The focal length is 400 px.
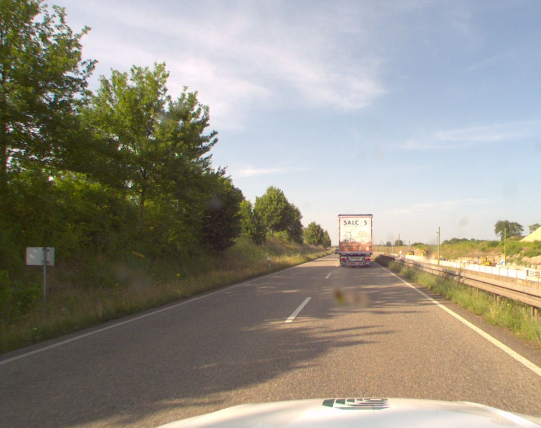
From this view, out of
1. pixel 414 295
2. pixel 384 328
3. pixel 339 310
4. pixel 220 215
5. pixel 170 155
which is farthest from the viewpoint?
pixel 220 215

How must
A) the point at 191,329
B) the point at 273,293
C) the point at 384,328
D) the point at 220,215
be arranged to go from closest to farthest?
the point at 384,328
the point at 191,329
the point at 273,293
the point at 220,215

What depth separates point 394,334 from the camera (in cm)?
665

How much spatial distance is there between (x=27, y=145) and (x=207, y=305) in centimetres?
810

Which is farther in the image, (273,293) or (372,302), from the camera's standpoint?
(273,293)

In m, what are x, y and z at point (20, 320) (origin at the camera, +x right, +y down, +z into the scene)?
(-5.11, 2.27, 9.55)

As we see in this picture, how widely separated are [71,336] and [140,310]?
9.27 feet

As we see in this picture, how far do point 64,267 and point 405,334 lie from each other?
41.3ft

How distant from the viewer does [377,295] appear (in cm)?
1220

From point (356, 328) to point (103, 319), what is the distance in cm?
563

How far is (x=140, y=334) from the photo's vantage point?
7.87 m

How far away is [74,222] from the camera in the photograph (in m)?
17.3

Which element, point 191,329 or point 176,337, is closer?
point 176,337

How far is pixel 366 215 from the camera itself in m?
28.7

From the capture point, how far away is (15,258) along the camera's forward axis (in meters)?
11.9

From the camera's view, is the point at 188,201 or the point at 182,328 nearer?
the point at 182,328

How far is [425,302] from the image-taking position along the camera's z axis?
10.2 metres

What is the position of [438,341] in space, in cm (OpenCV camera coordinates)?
(267, 199, 582)

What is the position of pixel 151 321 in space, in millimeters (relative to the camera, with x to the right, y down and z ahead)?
(-2527, 2394, 9479)

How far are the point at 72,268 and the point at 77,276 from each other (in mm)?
1059

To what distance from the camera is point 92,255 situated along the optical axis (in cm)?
1600

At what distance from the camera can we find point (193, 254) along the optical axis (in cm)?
2557

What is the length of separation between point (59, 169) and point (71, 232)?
214 centimetres
